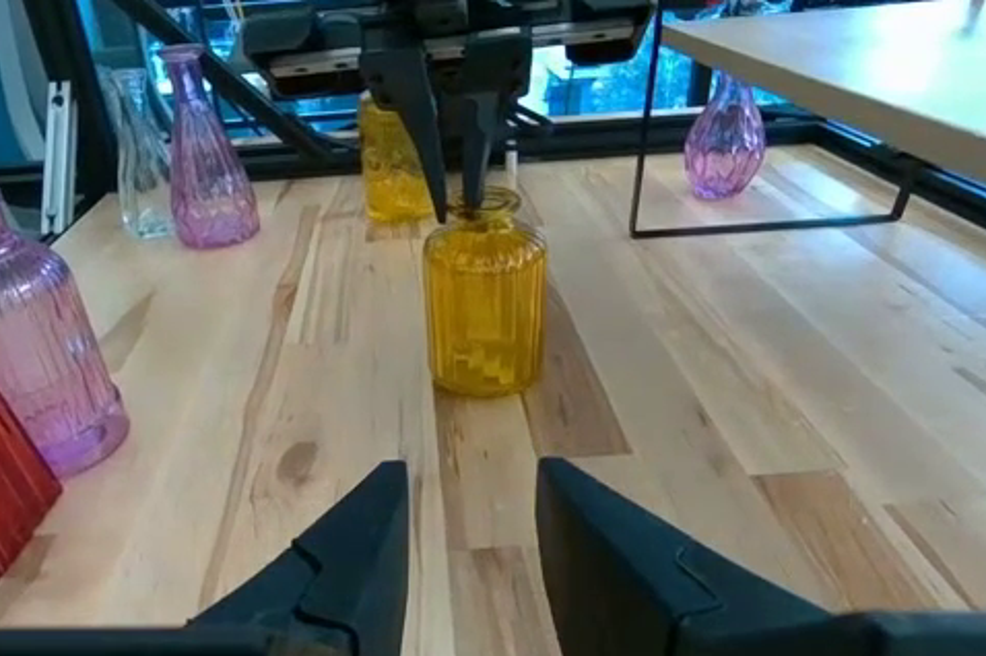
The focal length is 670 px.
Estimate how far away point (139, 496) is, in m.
0.302
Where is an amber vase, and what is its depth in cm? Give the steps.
Position in the image: (483, 250)
Edge pixels: (485, 190), (485, 395)
Apparent size = 395 - 190 = 205 px
Real size: about 10.1 cm
Distance = focal length * real size / apparent size = 670 * 10.1 / 205 = 33.0 cm
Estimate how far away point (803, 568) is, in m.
0.246
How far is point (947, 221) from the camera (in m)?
0.496
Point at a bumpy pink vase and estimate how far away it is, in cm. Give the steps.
Position in the image: (725, 137)
Edge pixels: (693, 126), (761, 160)
Apparent size = sqrt((761 - 693)^2 + (160 - 126)^2) = 76 px
Real size: about 6.1 cm
Distance = focal length * real size / apparent size = 670 * 6.1 / 76 = 53.8 cm
